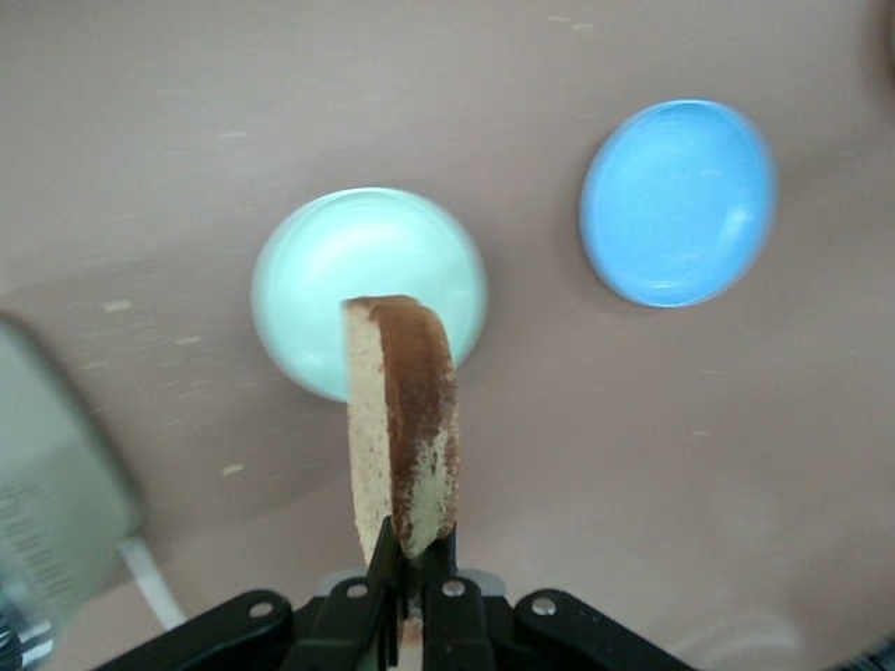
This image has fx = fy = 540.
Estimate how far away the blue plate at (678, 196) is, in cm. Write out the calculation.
Actual span: about 19.4 cm
Edges: (678, 101), (678, 305)
Span in pixels = 305 - 101 = 204 px
Distance = focal length * actual span / span in pixels = 540 * 19.4 / 204 = 51.4 cm
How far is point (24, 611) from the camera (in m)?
0.329
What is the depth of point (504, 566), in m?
0.623
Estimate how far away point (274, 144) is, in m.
0.472
